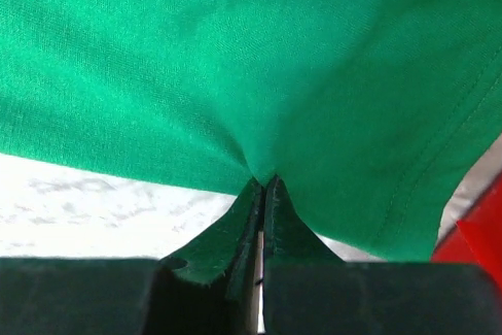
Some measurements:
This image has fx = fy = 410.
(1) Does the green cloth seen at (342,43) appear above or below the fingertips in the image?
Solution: In the image, the green cloth seen at (342,43) is above the fingertips.
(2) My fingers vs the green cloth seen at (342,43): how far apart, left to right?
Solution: That's 24 mm to the right.
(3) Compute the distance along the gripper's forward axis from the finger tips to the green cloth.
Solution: Something like 22 mm.
